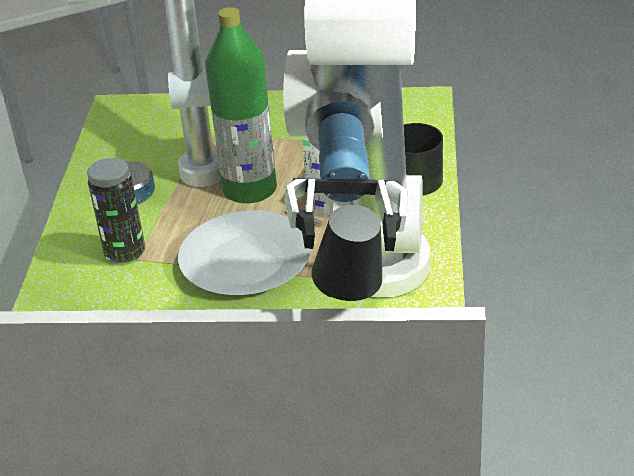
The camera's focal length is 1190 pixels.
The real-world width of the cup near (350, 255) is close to 0.07m.
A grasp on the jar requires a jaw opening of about 0.06m.
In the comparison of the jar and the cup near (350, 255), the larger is the jar.
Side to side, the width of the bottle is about 0.09m.
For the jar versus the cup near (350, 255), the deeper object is the jar.
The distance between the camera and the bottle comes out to 1.77m.
